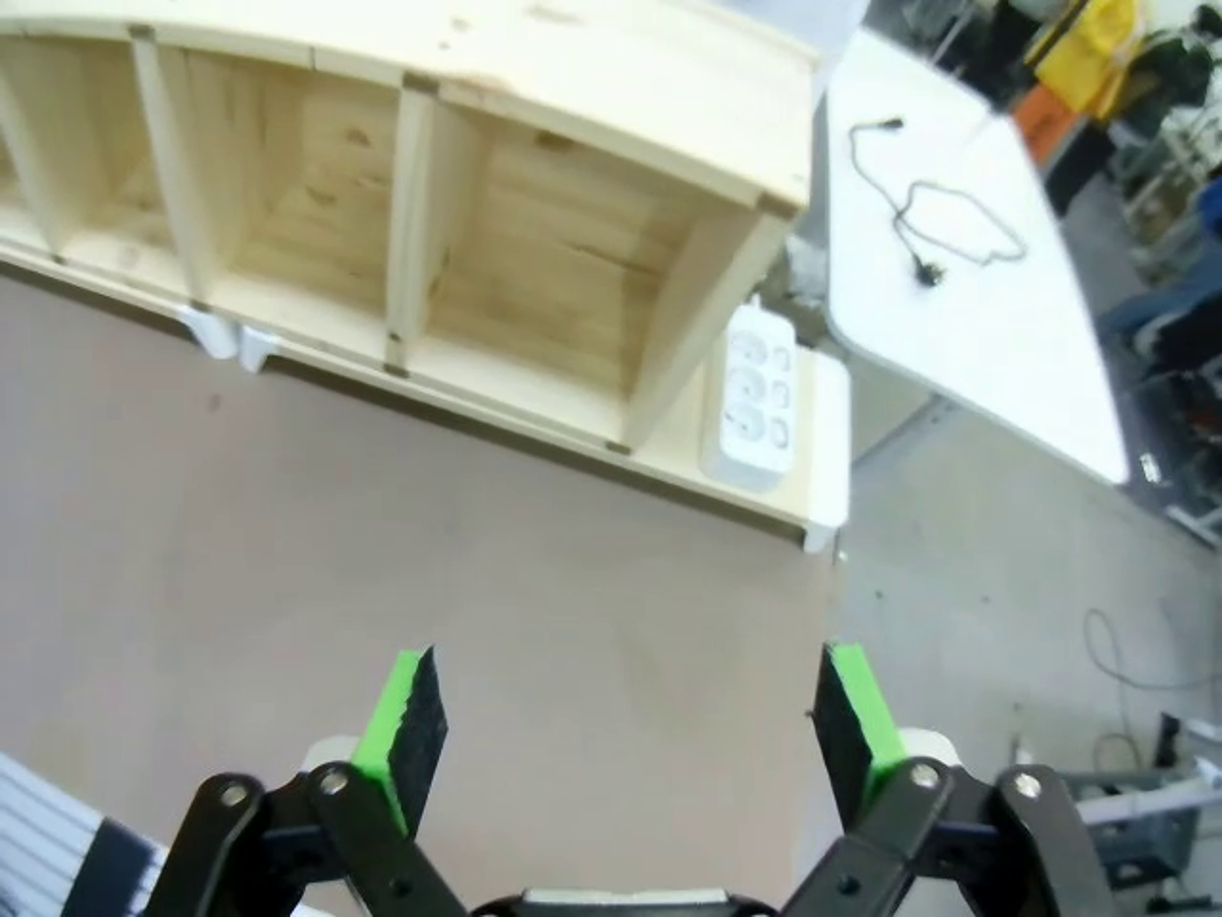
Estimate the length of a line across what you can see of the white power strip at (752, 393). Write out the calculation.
Physical size: about 7.9 cm
Edges: (706, 391), (794, 396)
Size in pixels = sqrt((794 - 706)^2 + (396 - 391)^2) = 88 px
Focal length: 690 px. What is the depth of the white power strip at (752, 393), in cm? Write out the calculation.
Distance from the camera = focal length * physical size / size in pixels = 690 * 7.9 / 88 = 61.9 cm
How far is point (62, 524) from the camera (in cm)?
44.3
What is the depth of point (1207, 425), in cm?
269.0
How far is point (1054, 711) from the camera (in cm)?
179.2
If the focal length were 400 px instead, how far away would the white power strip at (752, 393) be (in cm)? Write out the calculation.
Distance from the camera = focal length * physical size / size in pixels = 400 * 7.9 / 88 = 35.9 cm
